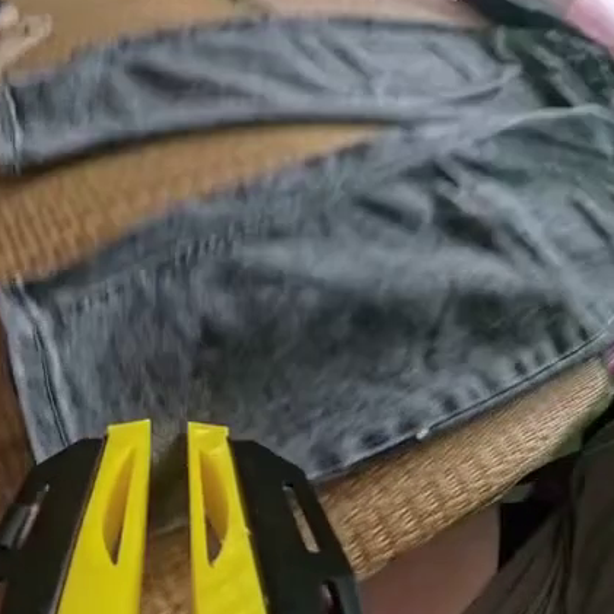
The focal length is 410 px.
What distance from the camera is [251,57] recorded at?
486 mm

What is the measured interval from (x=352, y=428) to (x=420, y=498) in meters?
0.064

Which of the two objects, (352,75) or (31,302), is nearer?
(31,302)

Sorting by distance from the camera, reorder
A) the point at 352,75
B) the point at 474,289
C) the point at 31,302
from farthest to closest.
1. the point at 352,75
2. the point at 474,289
3. the point at 31,302

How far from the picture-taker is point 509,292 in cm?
34.8

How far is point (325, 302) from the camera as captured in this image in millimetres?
303

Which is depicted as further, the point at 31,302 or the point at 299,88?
the point at 299,88

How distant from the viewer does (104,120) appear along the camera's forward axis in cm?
36.3

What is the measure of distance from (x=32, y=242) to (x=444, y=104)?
537mm

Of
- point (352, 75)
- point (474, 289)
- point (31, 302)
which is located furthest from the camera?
point (352, 75)

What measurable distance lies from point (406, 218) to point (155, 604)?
35.8 cm

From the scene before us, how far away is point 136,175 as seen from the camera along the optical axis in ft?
1.111

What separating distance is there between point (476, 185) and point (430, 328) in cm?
21.8

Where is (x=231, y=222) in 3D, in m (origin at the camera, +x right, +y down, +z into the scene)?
(-0.056, -0.067, 0.322)

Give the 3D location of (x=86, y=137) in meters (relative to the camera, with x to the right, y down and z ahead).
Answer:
(-0.186, -0.168, 0.338)

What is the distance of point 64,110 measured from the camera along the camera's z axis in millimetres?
368

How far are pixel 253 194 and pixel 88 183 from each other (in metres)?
0.142

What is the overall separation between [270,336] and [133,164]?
0.681ft

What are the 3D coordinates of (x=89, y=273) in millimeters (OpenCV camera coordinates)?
(-148, -30, 265)

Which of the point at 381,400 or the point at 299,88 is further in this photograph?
the point at 299,88

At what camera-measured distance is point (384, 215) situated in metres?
0.375

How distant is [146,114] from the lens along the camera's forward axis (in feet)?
1.236

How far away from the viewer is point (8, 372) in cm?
22.3
